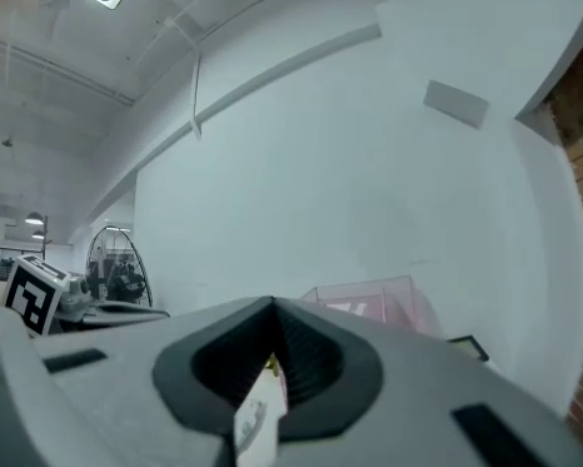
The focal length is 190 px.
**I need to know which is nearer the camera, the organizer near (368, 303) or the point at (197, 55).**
organizer near (368, 303)

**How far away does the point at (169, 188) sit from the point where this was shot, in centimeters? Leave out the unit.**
115.5

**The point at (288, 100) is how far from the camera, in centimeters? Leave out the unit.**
78.6

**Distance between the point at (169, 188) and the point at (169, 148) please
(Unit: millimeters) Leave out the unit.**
353

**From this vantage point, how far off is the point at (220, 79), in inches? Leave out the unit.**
36.3

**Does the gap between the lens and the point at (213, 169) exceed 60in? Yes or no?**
no

